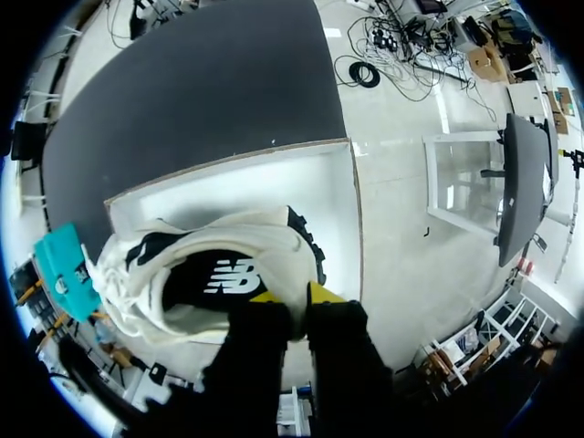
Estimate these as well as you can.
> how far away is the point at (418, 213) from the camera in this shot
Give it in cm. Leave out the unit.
119
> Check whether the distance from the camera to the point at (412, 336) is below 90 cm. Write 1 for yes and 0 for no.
0
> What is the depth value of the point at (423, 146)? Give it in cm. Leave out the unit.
107
